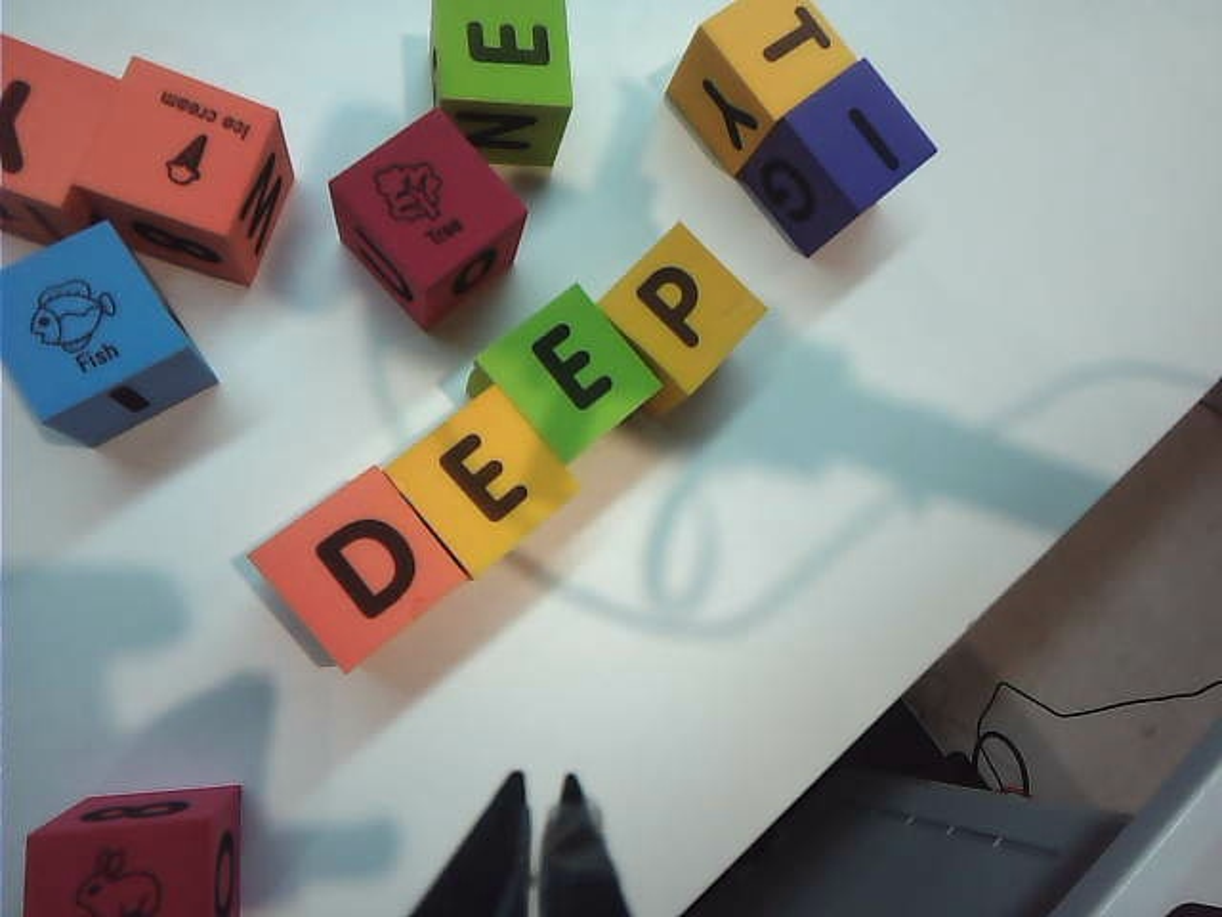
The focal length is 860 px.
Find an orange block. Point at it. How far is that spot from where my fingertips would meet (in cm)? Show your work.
Where the fingertips would meet: at (542, 808), depth: about 9.5 cm
Orange block: at (358, 568), depth: about 29.0 cm
Forward = object depth - fingertip depth = 29.0 - 9.5 = 19.5 cm
Right of the fingertips: about -8.1 cm
Down from the fingertips: about -0.2 cm
Total distance = sqrt(forward^2 + right^2 + down^2) = sqrt(19.5^2 + (-8.1)^2 + (-0.2)^2) = 21.1 cm
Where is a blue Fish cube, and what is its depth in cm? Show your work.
Location: (100, 354)
Opposite edges: (46, 249), (136, 422)
Apparent size = sqrt((136 - 46)^2 + (422 - 249)^2) = 195 px
True size: about 6.5 cm
Distance = focal length * true size / apparent size = 860 * 6.5 / 195 = 28.7 cm
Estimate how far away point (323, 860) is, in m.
0.320
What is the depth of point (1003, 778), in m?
1.106
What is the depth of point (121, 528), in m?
0.320
